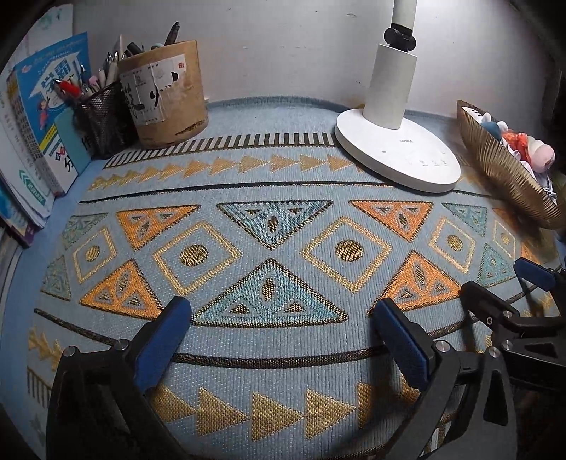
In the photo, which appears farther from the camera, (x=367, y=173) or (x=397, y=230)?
(x=367, y=173)

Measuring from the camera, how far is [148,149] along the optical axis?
217 mm

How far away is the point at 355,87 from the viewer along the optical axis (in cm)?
24.4

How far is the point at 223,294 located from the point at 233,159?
5.15 inches

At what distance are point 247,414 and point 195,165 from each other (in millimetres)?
202

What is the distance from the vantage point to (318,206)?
0.519 ft

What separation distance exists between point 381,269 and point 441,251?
61mm

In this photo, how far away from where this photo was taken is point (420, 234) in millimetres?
143

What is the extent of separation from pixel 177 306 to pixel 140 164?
190mm

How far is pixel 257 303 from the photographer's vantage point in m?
0.116

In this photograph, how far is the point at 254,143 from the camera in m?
0.211

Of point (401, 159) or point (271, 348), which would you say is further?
point (401, 159)

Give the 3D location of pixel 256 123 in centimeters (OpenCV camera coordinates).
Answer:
(-2.9, -13.7, 23.9)

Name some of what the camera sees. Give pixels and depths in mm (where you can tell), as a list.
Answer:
- black mesh pen cup (101,113)
- patterned mat (272,354): 99 mm
- wooden pen holder (166,99): 172 mm

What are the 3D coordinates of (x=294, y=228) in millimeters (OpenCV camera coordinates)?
(10, -5, 146)

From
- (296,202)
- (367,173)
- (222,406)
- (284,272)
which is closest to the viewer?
(222,406)

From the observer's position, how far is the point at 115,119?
0.195 m

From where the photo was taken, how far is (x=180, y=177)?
0.181 metres
